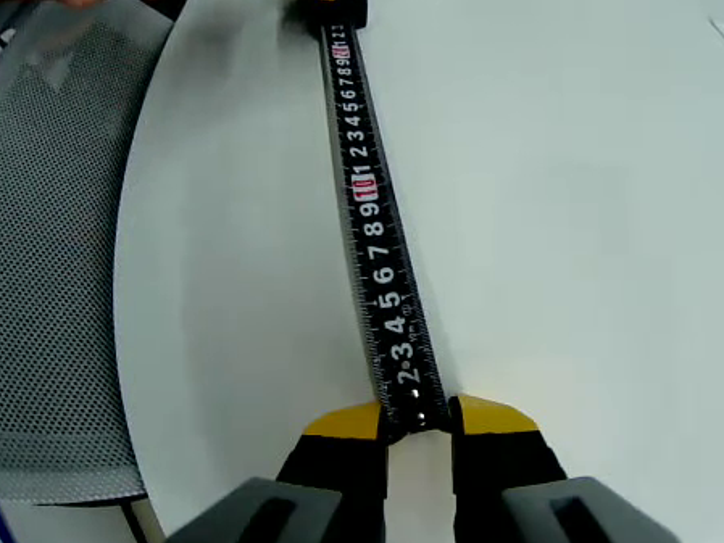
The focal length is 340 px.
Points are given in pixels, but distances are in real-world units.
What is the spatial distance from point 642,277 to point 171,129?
301mm

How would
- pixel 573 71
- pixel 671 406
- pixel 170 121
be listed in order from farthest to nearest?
pixel 170 121 → pixel 573 71 → pixel 671 406

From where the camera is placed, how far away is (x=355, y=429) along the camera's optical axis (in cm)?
9.3

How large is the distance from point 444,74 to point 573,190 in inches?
3.85

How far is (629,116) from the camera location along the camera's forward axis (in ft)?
0.451

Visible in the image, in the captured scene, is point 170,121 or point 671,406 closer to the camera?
point 671,406

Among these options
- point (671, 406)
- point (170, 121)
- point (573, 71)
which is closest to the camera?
point (671, 406)

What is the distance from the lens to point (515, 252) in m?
0.137

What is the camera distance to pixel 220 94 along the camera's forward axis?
0.200 m

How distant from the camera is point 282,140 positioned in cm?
17.6

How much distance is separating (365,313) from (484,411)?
5.6cm

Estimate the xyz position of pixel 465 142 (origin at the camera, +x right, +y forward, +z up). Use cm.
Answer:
(5.0, 15.3, 6.3)

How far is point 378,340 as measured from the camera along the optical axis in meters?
0.123

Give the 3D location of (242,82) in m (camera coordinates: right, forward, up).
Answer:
(-0.087, 0.198, 0.124)

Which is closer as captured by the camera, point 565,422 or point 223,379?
point 565,422

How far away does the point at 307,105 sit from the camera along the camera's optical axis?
17.9 centimetres

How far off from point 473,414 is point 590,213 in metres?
0.110

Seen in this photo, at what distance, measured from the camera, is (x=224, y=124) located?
19.0 cm

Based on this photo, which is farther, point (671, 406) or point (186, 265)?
point (186, 265)

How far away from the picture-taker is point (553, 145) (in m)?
0.144

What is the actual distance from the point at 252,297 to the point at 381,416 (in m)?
0.087

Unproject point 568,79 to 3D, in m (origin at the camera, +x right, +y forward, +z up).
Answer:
(0.119, 0.151, 0.114)

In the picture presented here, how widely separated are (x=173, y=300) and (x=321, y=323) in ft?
0.293
